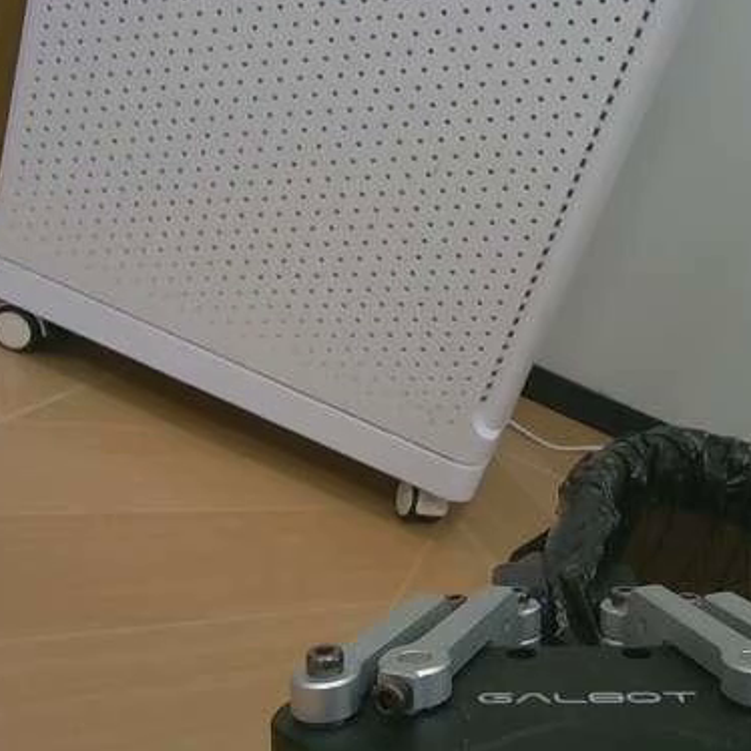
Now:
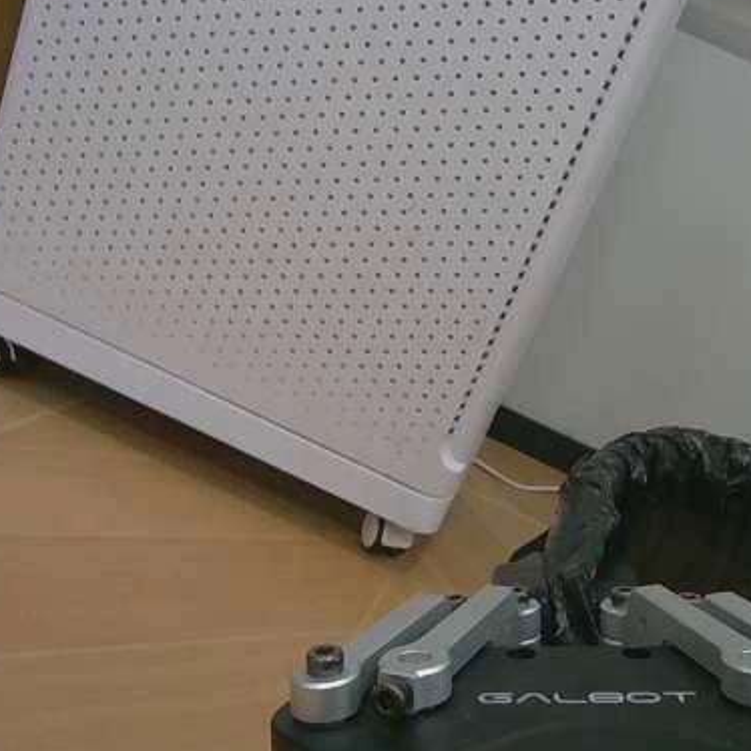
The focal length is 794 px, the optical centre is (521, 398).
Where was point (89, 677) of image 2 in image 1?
[130, 657]
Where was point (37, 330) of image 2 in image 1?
[65, 305]
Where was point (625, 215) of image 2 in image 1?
[657, 166]
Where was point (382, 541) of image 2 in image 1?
[416, 509]
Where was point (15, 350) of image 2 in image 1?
[45, 326]
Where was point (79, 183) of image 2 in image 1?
[98, 155]
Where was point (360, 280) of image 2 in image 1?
[385, 246]
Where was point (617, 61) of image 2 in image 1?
[648, 6]
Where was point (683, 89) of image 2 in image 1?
[718, 29]
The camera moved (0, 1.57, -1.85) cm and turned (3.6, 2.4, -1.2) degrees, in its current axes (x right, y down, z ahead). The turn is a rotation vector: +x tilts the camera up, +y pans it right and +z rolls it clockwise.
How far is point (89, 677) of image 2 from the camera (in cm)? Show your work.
In image 1: (130, 657)
Lens distortion: small
Corrected for the turn = (130, 657) rotated by (-3.6, -2.4, 1.2) degrees = (72, 711)
Disparity in y = 711 − 677 = 34 px
Pixels from centre = 711 − 398 = 313 px
Depth = (focal length × move down − pixels from centre × move ahead) / disparity = (794 × 1.57 − 313 × (-1.85)) / 34 = (1246.58 − (-579.05)) / 34 = 1825.63 / 34 = 53.7 cm
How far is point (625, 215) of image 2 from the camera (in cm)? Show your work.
In image 1: (657, 166)
Lens distortion: small
Corrected for the turn = (657, 166) rotated by (-3.6, -2.4, 1.2) degrees = (625, 223)
Disparity in y = 223 − 215 = 8 px, too small to triangulate
Depth by eye ≈ 120.7 cm
